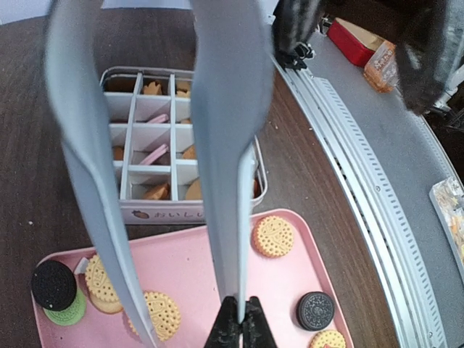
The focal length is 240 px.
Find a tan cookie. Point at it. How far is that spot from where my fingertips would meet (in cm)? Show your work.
Where the fingertips would meet: at (241, 308), depth: about 9.3 cm
Tan cookie: at (272, 233), depth: about 26.2 cm
Forward = object depth - fingertip depth = 26.2 - 9.3 = 16.9 cm
Right of the fingertips: about 3.6 cm
Down from the fingertips: about 0.4 cm
Total distance = sqrt(forward^2 + right^2 + down^2) = sqrt(16.9^2 + 3.6^2 + 0.4^2) = 17.3 cm
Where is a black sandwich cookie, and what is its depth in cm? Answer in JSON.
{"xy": [315, 308], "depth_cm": 23.0}
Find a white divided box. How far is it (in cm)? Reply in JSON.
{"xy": [133, 108], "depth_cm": 24.1}
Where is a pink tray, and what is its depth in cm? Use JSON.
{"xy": [172, 261], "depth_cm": 22.5}
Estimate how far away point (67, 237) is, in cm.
20.2
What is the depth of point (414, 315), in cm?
27.8
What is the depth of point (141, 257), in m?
0.217
